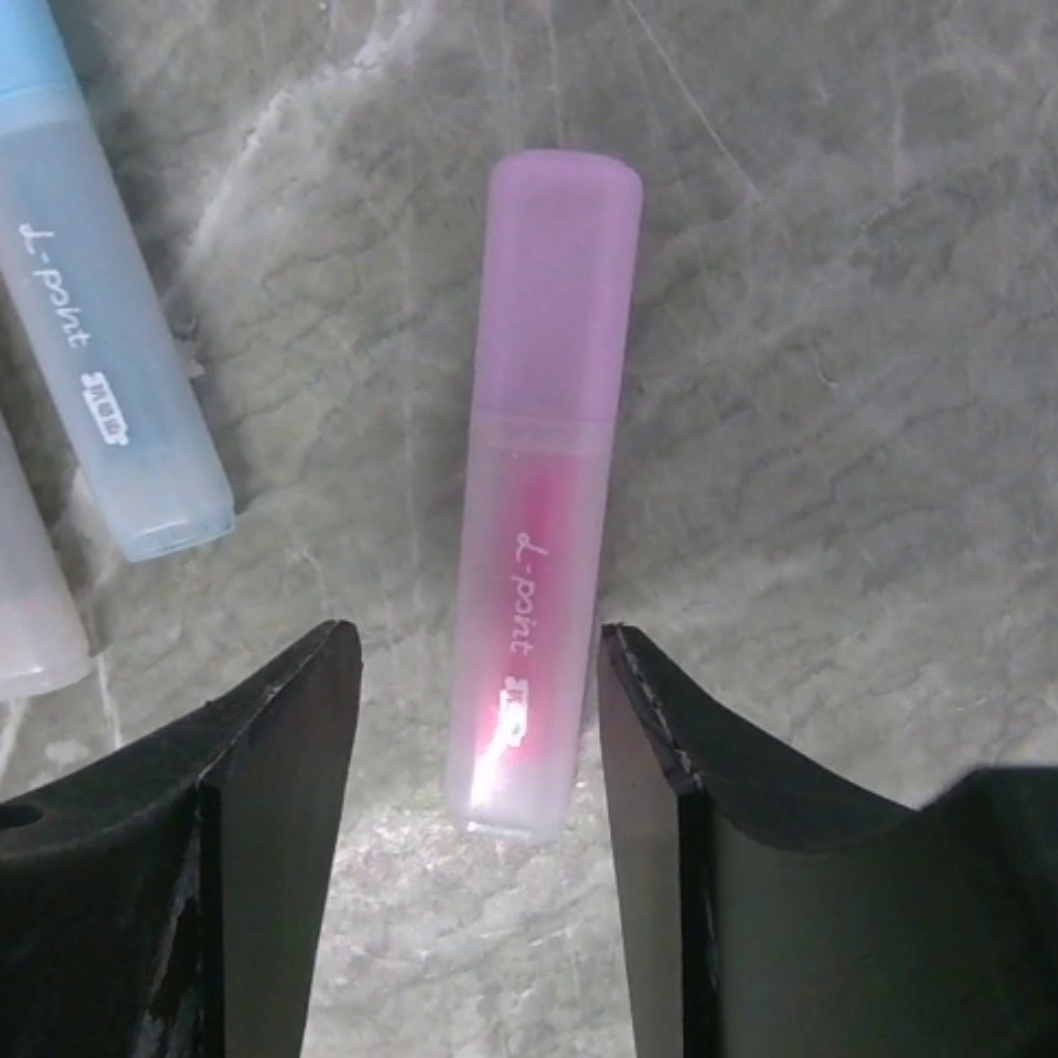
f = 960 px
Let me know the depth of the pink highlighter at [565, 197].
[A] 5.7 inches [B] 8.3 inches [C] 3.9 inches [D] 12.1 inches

[A]

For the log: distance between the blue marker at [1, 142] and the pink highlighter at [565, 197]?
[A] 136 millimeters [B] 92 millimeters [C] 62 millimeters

[B]

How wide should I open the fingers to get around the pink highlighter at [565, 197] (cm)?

2.3 centimeters

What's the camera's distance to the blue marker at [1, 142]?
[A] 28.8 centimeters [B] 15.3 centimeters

[B]

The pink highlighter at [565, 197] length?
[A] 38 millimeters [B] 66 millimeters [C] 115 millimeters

[C]

